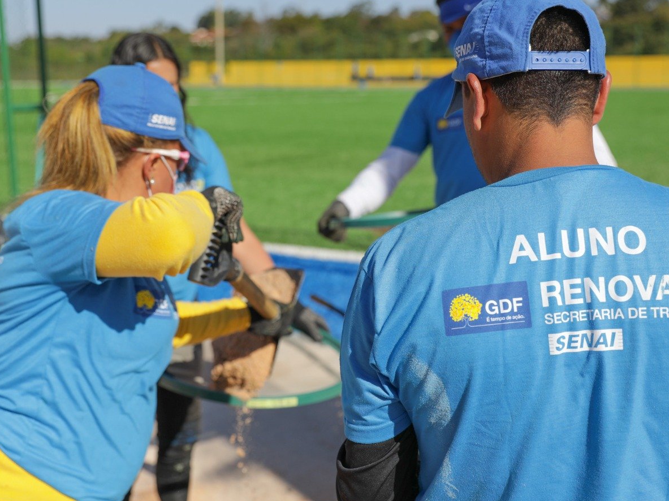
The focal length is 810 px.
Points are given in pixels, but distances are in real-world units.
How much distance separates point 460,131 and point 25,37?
23.1 feet

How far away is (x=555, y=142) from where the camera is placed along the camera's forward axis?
1332 millimetres

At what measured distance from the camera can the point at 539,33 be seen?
1328 millimetres

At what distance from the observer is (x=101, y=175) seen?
6.65 ft

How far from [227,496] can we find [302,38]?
2165 inches

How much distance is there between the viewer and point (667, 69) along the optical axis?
44.8 m

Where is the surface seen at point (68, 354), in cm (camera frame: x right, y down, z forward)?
(-65, 25, 195)

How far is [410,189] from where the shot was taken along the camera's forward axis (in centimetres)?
1250

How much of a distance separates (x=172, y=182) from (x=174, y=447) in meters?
1.54

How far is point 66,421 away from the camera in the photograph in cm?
198

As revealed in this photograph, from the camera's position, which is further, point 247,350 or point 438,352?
point 247,350

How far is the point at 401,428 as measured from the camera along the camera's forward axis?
1.39 metres

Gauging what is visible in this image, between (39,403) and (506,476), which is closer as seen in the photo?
(506,476)

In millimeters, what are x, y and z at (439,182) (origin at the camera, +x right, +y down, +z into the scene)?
(459, -300, 3546)

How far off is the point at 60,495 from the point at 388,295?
3.81 ft

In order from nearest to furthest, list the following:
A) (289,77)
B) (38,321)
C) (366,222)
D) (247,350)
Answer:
(38,321) < (247,350) < (366,222) < (289,77)

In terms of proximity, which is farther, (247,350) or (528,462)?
(247,350)

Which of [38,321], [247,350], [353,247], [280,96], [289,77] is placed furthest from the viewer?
[289,77]

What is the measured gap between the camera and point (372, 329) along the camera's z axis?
1289 mm

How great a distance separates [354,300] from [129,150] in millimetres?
1025

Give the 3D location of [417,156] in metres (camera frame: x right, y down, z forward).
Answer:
(0.39, -0.45, 3.81)

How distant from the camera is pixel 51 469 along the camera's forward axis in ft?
6.40

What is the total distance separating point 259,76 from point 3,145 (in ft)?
129
